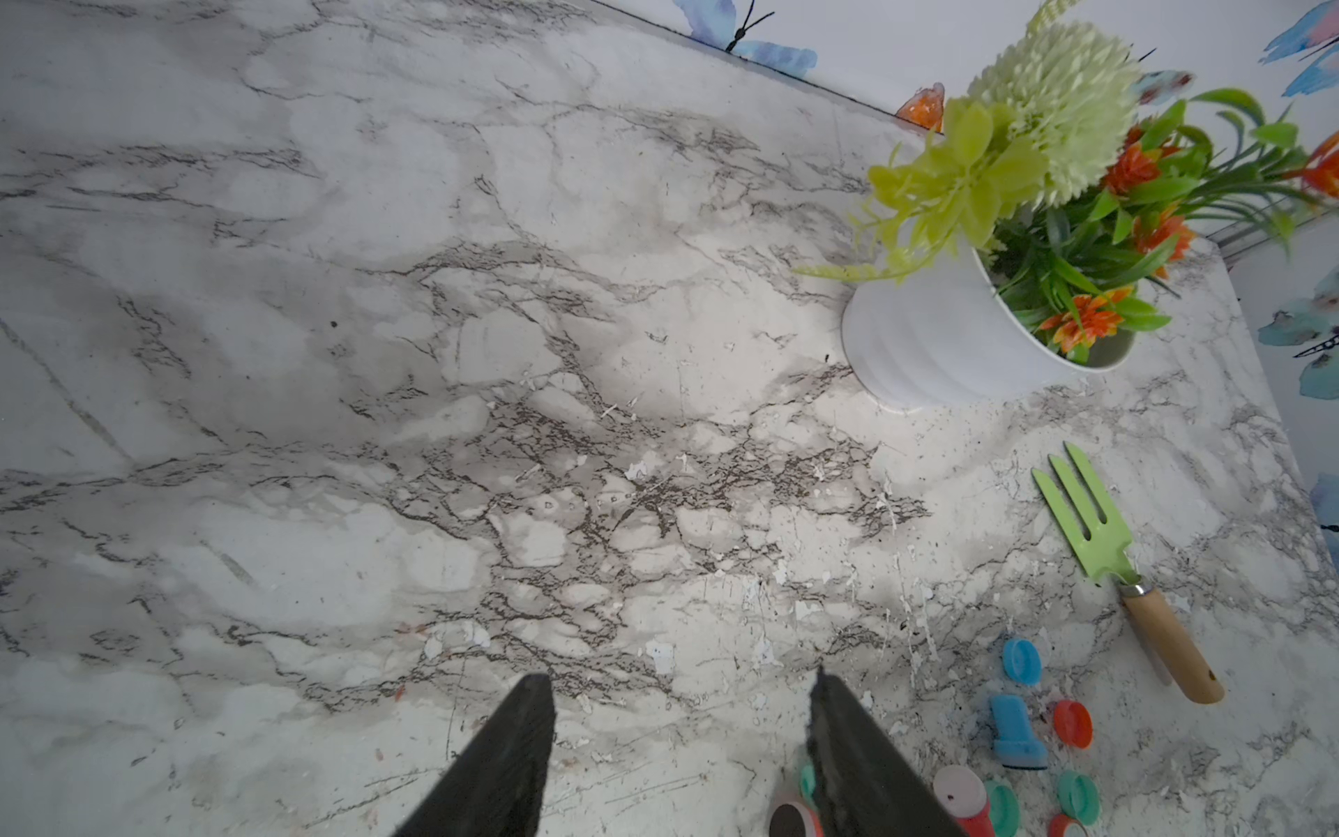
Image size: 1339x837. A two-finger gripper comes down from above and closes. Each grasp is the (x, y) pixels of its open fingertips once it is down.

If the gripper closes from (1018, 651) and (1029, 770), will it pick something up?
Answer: No

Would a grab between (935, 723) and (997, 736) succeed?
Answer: No

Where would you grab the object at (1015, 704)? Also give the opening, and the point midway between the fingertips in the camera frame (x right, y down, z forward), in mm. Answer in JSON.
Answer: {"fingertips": [[1001, 669], [1009, 793]], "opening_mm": 65, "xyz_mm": [206, 176, 292]}

